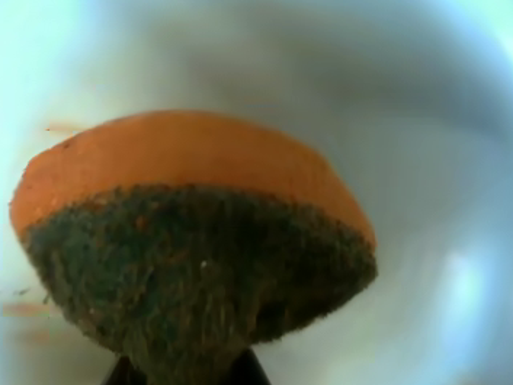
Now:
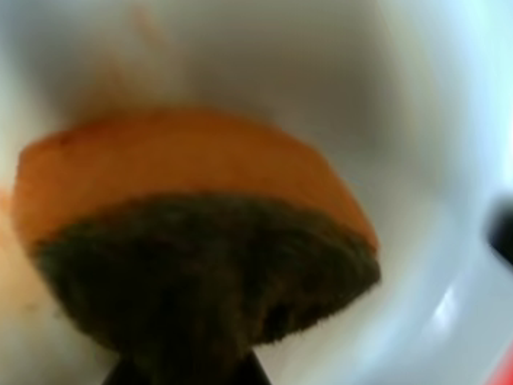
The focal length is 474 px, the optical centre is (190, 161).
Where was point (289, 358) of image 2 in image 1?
[358, 333]
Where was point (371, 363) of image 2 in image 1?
[468, 321]
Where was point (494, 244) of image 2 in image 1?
out of view
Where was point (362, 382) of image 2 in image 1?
[466, 344]
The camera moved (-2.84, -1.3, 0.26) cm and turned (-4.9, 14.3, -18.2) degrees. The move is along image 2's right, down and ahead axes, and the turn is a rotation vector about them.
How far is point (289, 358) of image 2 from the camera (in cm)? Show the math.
Same point in image 1: (358, 333)
Lens distortion: small
Corrected for the turn = (358, 333) rotated by (4.9, -14.3, 18.2) degrees = (182, 306)
Parallax in x = 182 - 289 = -107 px
Pixels from centre = 182 - 190 = -8 px
Depth = (focal length * move right - pixels from centre * move ahead) / parallax = (474 * (-2.84) - (-8) * 0.26) / (-107) = (-1346.16 - (-2.08)) / (-107) = -1344.08 / (-107) = 12.6 cm
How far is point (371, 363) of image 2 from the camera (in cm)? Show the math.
Same point in image 1: (468, 321)
Lens distortion: small
Corrected for the turn = (468, 321) rotated by (4.9, -14.3, 18.2) degrees = (275, 317)
Parallax in x = 275 - 371 = -96 px
Pixels from centre = 275 - 190 = 85 px
Depth = (focal length * move right - pixels from centre * move ahead) / parallax = (474 * (-2.84) - 85 * 0.26) / (-96) = (-1346.16 - 22.1) / (-96) = -1368.26 / (-96) = 14.3 cm
